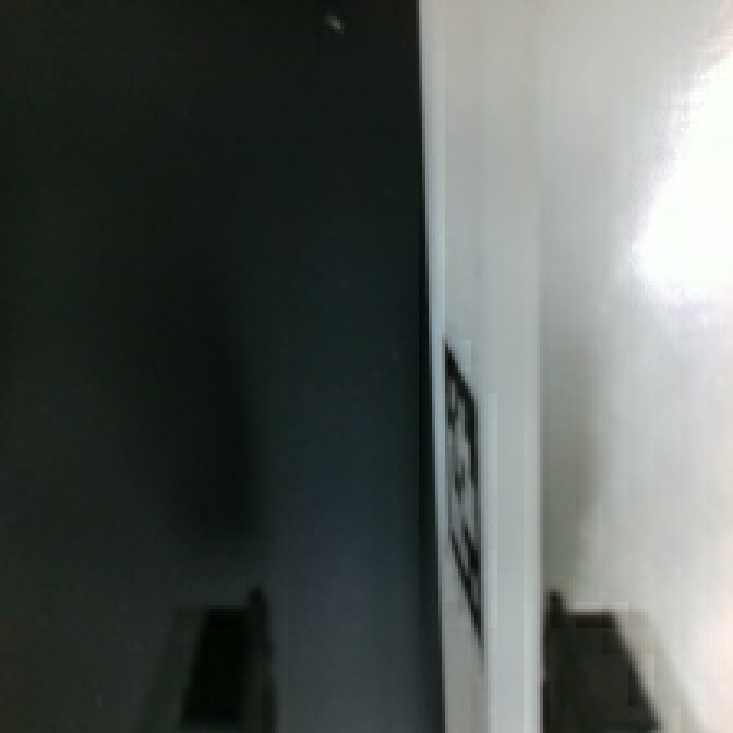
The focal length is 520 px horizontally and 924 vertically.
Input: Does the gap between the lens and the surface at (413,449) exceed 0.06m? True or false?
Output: True
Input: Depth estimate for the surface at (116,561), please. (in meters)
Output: 0.097m
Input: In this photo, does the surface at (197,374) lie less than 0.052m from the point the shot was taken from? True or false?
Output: False
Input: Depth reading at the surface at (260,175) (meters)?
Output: 0.089m
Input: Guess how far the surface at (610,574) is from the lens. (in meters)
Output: 0.105m
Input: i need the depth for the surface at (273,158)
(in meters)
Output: 0.088m
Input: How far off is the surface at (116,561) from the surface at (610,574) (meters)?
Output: 0.096m
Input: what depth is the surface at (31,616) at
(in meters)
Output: 0.097m
